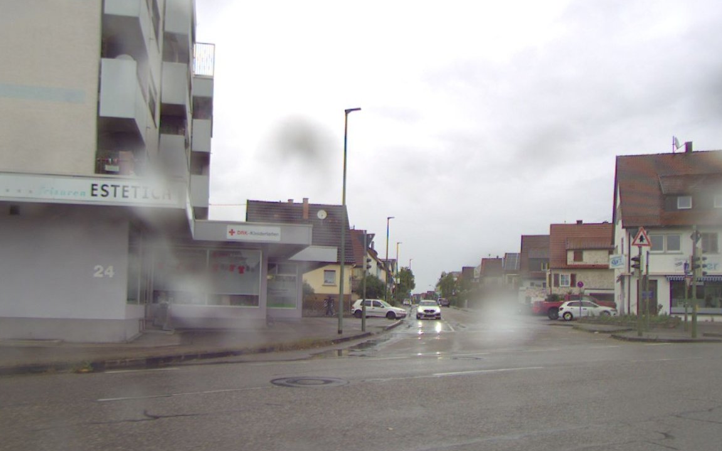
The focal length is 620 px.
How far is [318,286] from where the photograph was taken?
54963 mm

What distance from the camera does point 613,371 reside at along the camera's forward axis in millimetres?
11737

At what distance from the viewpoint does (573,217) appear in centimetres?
7445

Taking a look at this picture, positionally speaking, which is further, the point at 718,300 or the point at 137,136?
the point at 718,300

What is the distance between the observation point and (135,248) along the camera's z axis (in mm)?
23327

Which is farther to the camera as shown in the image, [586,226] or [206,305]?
[586,226]

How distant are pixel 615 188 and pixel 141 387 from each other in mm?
51877

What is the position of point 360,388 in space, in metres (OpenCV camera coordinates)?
(-0.02, 2.27, 8.81)

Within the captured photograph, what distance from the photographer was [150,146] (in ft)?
72.8

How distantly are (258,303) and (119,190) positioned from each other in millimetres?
10061

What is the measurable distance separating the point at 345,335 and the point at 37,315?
9864mm

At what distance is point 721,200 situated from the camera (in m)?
46.6

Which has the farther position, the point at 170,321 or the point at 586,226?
the point at 586,226

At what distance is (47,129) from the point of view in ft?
52.9

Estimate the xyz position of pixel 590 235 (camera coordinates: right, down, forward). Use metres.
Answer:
(25.39, 1.24, 71.47)

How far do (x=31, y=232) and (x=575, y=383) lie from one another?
13.6 meters

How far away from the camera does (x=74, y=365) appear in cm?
1133

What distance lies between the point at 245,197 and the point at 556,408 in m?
52.3

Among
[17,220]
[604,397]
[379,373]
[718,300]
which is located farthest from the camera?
[718,300]

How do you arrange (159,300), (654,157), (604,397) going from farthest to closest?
(654,157) > (159,300) > (604,397)

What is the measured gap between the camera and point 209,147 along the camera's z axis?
34642 millimetres

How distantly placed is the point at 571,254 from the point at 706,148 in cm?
2159

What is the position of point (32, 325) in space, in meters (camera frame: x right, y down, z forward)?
(-8.67, 2.53, 15.47)
